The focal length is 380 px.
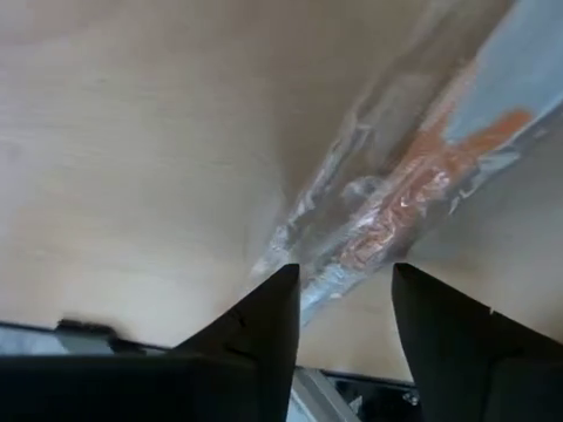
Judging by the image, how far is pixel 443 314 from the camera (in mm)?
71

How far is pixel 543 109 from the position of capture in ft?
0.217

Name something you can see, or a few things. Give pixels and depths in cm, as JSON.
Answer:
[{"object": "wrapped orange toothbrush", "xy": [425, 181], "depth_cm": 8.4}]

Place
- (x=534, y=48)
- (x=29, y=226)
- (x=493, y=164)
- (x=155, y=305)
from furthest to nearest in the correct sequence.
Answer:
(x=155, y=305) > (x=29, y=226) > (x=493, y=164) > (x=534, y=48)

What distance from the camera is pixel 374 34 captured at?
0.201 ft

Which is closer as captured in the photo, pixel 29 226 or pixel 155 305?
pixel 29 226

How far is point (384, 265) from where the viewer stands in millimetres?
114

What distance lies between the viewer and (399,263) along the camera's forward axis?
108 millimetres

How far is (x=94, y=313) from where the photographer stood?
21.3cm

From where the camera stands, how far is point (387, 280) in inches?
4.76

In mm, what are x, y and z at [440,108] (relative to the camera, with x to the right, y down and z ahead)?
(30, -19, 70)

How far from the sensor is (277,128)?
83mm

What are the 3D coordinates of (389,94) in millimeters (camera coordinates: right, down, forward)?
(20, -22, 70)

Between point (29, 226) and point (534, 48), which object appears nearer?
point (534, 48)

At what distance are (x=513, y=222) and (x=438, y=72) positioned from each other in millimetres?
52

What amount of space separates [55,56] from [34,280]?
14.2 cm

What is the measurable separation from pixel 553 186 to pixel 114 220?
4.97 inches

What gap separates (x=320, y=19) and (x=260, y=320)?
0.176ft
